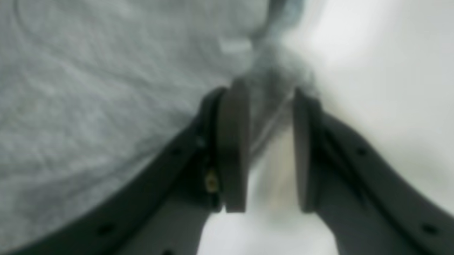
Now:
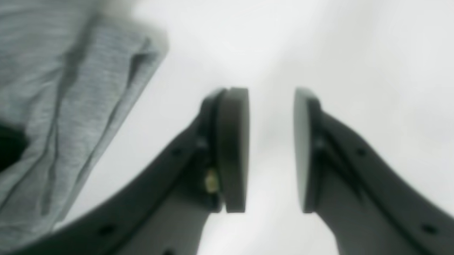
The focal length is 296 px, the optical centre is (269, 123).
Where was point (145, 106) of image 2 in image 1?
[265, 170]
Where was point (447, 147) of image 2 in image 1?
out of view
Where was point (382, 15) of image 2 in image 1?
out of view
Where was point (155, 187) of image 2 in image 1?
on the gripper
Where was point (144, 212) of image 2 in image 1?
on the gripper
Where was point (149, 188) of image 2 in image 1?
on the gripper
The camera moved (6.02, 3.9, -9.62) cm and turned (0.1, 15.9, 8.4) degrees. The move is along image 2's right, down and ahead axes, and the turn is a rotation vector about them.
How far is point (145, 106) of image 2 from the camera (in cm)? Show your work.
In image 1: (265, 170)
Lens distortion: small
Corrected for the turn = (265, 170) rotated by (-0.1, -15.9, -8.4) degrees = (188, 179)
Disparity in y = 179 - 106 = 73 px
Pixels from centre = 179 - 123 = 56 px
Depth = (focal length * move down - pixels from centre * move ahead) / disparity = (296 * 3.9 - 56 * (-9.62)) / 73 = (1154.4 - (-538.72)) / 73 = 1693.12 / 73 = 23.2 cm
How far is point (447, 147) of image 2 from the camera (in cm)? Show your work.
In image 1: out of view, so can't triangulate
Estimated depth ~ 22.6 cm
